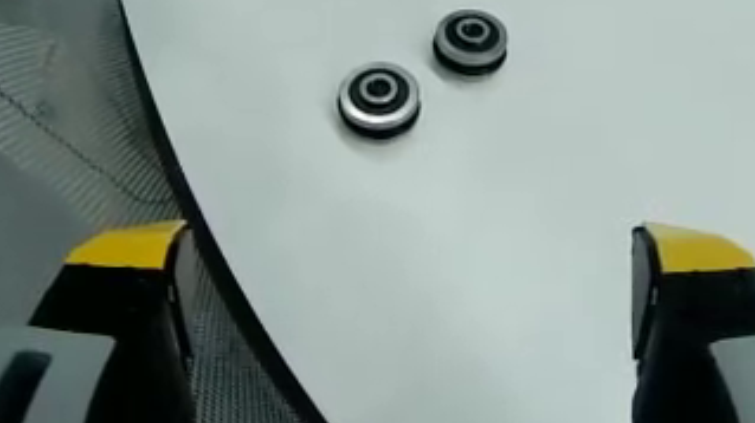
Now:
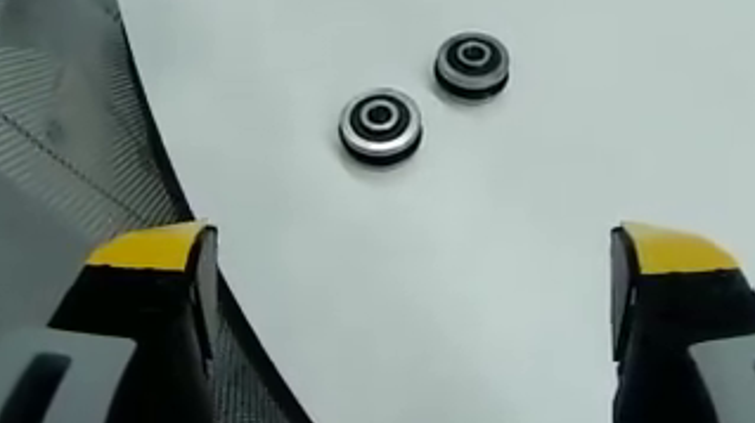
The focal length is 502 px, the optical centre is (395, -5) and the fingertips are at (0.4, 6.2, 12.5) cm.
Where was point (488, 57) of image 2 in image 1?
[487, 35]
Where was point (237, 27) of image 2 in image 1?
[235, 2]
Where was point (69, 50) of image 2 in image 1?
[64, 26]
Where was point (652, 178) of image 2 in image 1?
[649, 165]
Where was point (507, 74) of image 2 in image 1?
[505, 52]
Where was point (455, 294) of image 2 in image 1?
[453, 272]
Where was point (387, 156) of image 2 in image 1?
[385, 129]
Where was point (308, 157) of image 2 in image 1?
[306, 130]
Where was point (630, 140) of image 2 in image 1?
[628, 125]
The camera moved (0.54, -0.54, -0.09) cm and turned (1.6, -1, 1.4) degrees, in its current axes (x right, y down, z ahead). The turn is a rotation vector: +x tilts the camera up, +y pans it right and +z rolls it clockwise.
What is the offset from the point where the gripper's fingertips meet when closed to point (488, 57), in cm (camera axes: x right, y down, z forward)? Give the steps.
Same point in image 1: (487, 35)
Lens distortion: too large to triangulate
Depth ~ 28.1 cm
Right of the camera = (x - centre x) * depth / focal length = (488 - 395) * 28.1 / 502 = 5.2 cm
Down from the camera = (y - centre y) * depth / focal length = (57 - (-5)) * 28.1 / 502 = 3.5 cm
From the fingertips = (right, down, depth) - fingertips = (5.2, 3.5, 28.1) - (0.4, 6.2, 12.5) = (4.8, -2.7, 15.6) cm
Would the fingertips close on that exact spot? no
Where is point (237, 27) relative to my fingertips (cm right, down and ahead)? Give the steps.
Same point in image 1: (235, 2)
Lens distortion: small
Without the rotation = (235, 2) rotated by (-1.6, 1, -1.4) degrees = (245, 20)
Disparity in x = 245 - 237 = 8 px, too small to triangulate
Depth ~ 33.6 cm
Right of the camera ~ -11.0 cm
Down from the camera ~ 2.2 cm
From the fingertips = (right, down, depth) - fingertips = (-11.0, 2.2, 33.6) - (0.4, 6.2, 12.5) = (-11.4, -4.0, 21.1) cm
Would the fingertips close on that exact spot? no
